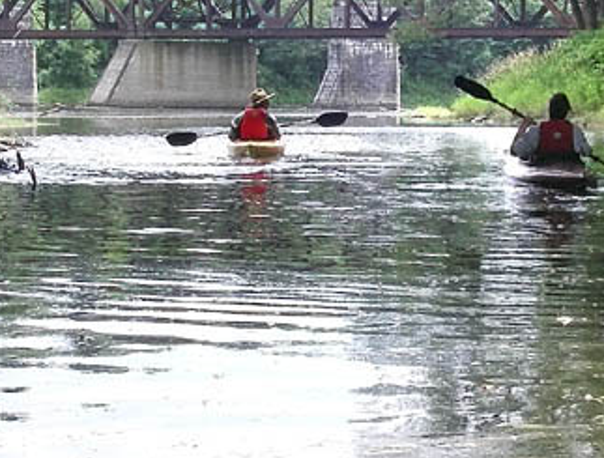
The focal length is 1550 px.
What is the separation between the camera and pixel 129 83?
62.1 m

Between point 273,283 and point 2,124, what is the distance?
2567 cm

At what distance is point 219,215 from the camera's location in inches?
425

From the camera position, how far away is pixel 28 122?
36.5 metres

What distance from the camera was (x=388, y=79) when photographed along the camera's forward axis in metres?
62.6

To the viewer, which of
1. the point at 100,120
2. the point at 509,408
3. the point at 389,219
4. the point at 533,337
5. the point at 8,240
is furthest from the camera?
the point at 100,120

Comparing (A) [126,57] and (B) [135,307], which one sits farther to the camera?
(A) [126,57]

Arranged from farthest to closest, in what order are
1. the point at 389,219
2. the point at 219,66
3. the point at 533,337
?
the point at 219,66 > the point at 389,219 > the point at 533,337

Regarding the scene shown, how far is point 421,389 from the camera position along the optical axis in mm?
4487

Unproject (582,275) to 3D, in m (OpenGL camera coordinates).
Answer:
(1.34, -0.22, -7.41)

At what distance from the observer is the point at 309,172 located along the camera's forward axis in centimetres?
1605

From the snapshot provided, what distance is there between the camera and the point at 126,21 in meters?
59.4

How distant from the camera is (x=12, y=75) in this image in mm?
62700

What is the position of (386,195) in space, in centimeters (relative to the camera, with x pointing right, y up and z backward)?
(71, 28, -1300)

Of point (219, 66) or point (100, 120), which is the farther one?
point (219, 66)

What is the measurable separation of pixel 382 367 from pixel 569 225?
5.60m

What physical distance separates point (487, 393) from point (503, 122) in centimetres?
3266

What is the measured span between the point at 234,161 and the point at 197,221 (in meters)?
7.68

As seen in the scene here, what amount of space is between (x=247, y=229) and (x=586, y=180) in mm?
4546

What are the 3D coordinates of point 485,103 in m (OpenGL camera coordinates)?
(4.88, 3.34, -41.21)

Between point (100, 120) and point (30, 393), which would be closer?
point (30, 393)

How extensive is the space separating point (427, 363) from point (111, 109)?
5444cm

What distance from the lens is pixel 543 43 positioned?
73.0 metres
